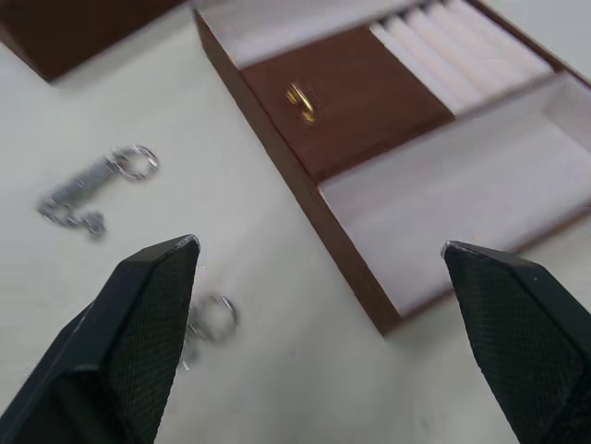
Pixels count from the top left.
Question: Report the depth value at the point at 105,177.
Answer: 19.1 centimetres

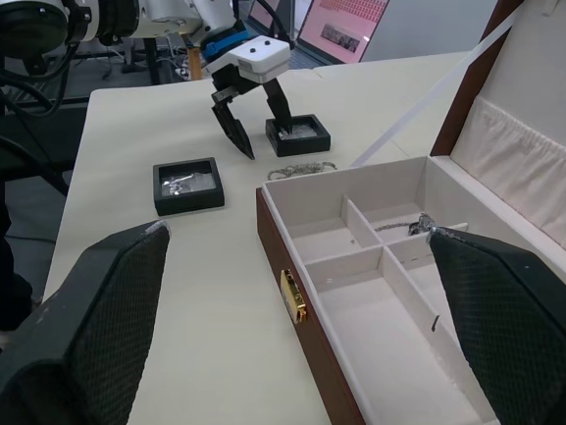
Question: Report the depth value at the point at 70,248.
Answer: 34.4 centimetres

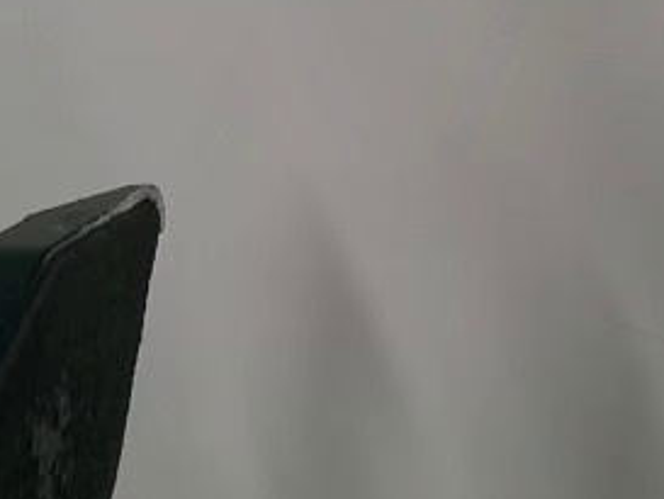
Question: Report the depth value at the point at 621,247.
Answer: 14.6 centimetres

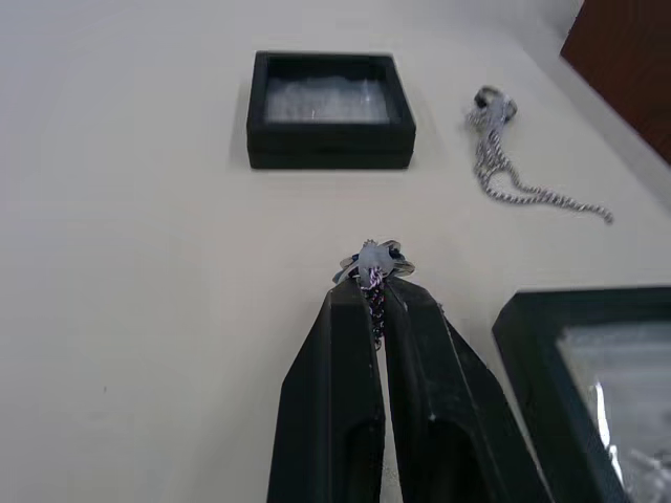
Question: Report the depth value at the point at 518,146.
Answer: 19.7 centimetres

